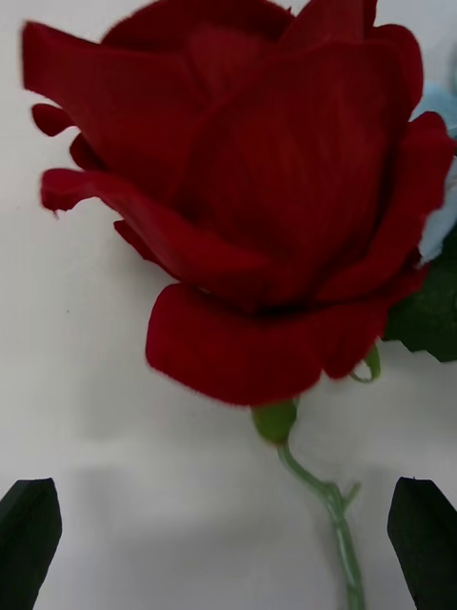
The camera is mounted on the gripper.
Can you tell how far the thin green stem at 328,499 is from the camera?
Estimated at 13.4 centimeters.
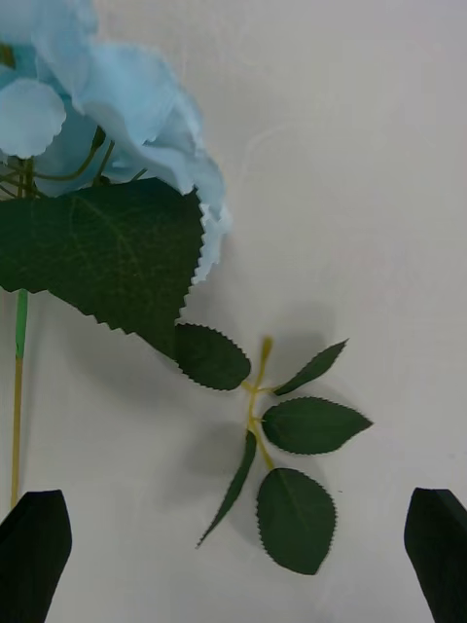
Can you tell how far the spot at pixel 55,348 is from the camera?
Estimated at 19.8 centimeters.
